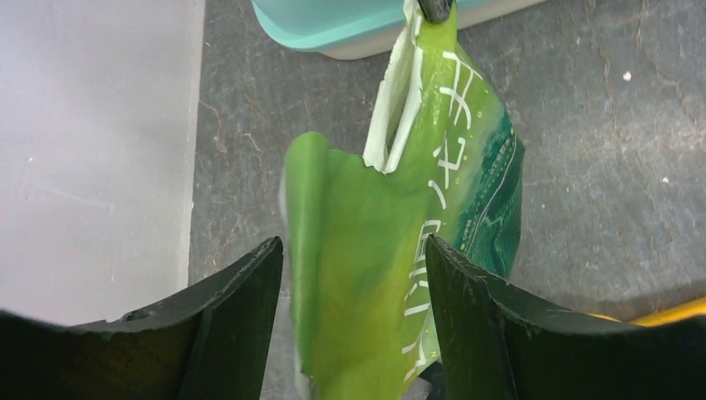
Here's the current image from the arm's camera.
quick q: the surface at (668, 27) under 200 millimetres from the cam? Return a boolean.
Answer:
false
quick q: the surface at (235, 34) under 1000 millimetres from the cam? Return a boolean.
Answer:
true
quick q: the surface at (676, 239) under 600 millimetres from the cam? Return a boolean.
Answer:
true
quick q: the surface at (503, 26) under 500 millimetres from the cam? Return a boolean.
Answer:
true
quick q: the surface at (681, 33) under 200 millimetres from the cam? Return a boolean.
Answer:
false
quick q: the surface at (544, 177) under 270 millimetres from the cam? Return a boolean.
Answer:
false
